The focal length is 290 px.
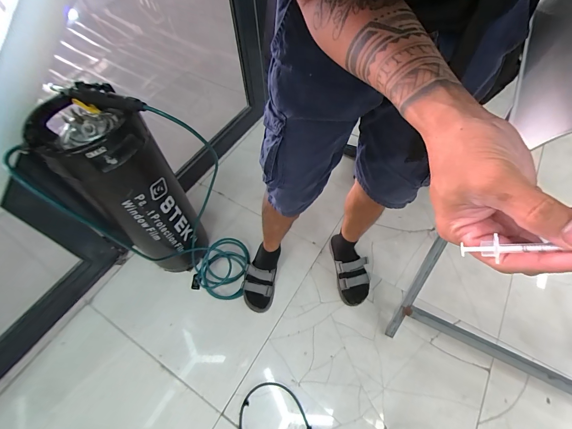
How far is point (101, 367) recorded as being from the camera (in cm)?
97.4

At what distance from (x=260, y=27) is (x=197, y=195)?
0.724m

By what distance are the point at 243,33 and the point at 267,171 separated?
2.711ft

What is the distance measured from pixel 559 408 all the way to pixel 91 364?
139.4cm

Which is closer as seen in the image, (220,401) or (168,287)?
(220,401)

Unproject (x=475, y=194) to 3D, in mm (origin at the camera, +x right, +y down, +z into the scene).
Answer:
(116, -12, 178)

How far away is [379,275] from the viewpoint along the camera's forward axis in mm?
1014

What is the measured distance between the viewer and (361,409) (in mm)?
813

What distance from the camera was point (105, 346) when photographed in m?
0.971

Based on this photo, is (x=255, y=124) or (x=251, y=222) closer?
(x=251, y=222)

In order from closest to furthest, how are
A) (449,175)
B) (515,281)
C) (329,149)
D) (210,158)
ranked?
(449,175) < (329,149) < (515,281) < (210,158)

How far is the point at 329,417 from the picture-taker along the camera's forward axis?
80.3 centimetres

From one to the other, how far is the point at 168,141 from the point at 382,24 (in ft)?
3.424

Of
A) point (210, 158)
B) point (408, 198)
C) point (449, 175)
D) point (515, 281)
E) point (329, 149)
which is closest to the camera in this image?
point (449, 175)

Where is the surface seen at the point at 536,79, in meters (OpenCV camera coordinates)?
(0.291, -0.158, 0.338)

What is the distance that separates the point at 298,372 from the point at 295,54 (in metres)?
0.834

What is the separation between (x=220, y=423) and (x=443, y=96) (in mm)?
954

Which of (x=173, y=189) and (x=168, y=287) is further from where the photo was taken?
(x=168, y=287)

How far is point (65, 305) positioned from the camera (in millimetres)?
949

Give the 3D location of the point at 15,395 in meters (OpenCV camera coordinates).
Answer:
(-0.806, 0.540, 0.866)

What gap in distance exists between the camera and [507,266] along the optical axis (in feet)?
0.580

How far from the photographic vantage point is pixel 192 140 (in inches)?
51.03

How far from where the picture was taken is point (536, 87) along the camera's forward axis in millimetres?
327
